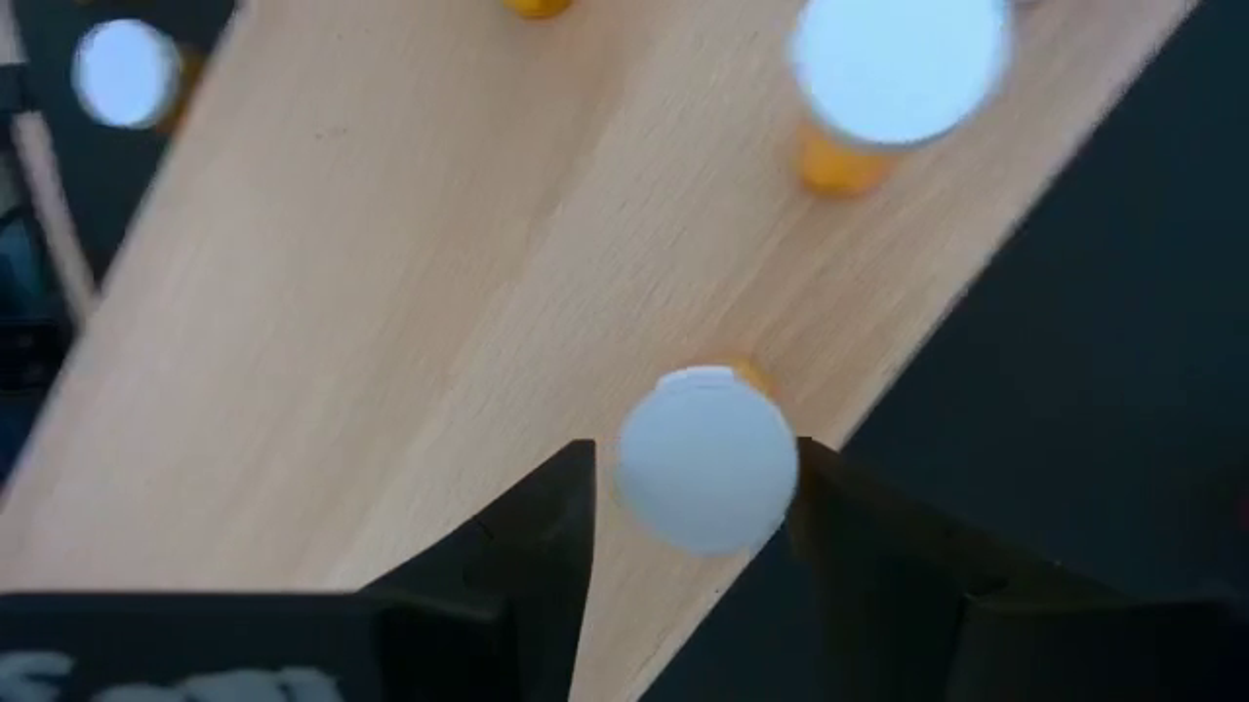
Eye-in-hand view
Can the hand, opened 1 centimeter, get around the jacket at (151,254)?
jacket not visible
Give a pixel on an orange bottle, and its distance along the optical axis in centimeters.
(707,459), 9 centimeters
